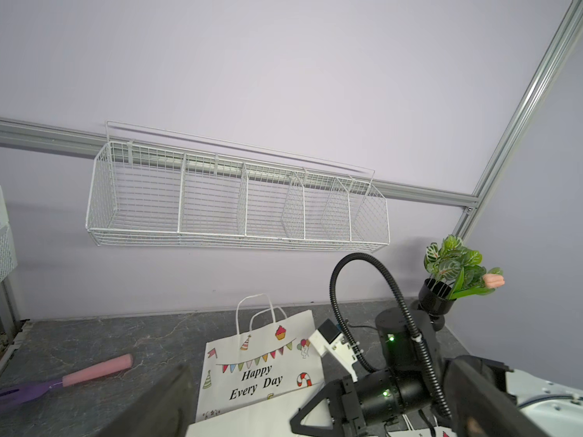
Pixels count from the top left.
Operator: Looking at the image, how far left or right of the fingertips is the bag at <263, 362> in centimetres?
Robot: 8.9 centimeters to the left.
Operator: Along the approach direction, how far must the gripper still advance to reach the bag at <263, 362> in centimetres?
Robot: ~24.8 centimeters.
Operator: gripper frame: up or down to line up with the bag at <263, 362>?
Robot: Down.
